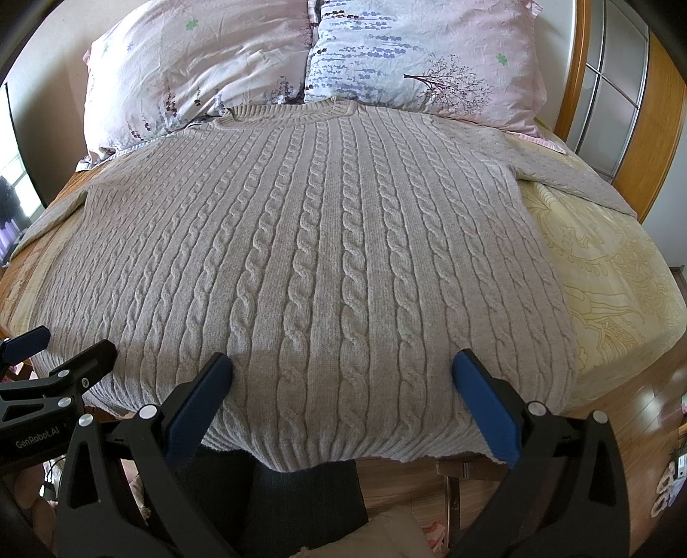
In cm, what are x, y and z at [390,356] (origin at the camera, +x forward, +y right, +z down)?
(11.1, 2.1, 3.4)

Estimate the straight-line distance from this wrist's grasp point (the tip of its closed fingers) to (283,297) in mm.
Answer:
41

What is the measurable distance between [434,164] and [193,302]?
0.23m

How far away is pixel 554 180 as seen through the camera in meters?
0.23

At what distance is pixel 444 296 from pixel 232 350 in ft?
0.36

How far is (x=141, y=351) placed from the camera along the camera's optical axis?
109 mm

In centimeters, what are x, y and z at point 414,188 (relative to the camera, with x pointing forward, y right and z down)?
(19.4, 5.7, -7.1)

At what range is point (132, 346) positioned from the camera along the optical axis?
0.11 m

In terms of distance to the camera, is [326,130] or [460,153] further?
[326,130]

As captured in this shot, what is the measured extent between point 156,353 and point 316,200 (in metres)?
0.14

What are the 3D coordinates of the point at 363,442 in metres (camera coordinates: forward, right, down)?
(0.096, 0.009, 0.069)

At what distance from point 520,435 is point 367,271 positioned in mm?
108

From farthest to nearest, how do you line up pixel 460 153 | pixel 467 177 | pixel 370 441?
pixel 460 153 → pixel 467 177 → pixel 370 441

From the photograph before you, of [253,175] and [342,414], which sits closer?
[342,414]

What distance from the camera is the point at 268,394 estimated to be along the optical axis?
0.10 m

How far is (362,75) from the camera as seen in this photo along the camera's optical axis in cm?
30.5

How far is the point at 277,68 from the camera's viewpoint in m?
0.31

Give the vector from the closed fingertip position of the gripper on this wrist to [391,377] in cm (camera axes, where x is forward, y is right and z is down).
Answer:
(-2.4, 1.9, 0.5)

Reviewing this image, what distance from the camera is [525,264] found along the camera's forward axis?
145 mm

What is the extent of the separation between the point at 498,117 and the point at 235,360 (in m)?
0.48

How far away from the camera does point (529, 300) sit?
128 mm

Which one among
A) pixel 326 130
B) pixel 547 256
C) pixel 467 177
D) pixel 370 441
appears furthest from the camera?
pixel 326 130

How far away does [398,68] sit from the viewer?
29.1 cm

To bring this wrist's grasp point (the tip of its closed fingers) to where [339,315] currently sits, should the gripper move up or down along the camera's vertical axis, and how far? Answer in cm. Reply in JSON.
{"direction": "up", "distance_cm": 1.9}

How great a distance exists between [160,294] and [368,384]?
12.8cm

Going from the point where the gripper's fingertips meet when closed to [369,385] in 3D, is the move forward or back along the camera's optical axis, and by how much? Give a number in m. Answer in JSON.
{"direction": "back", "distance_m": 0.025}

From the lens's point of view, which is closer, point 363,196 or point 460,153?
point 363,196
